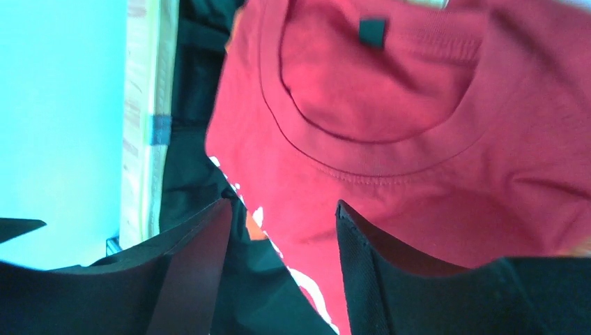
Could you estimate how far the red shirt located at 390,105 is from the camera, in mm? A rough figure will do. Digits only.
173
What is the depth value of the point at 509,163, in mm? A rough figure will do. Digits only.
145
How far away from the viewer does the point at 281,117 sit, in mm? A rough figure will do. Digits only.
210
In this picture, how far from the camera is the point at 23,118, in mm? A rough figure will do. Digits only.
527
